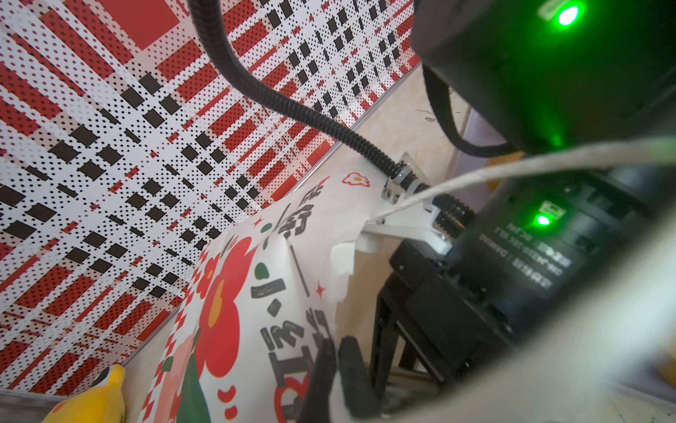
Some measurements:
In this image, the depth of point (396, 334) is roughly 5in.
Point (160, 11) has a depth from the camera of 14in.
The camera is separated from point (92, 267) by 16in.
The distance between the lens and point (151, 405) is 7in.
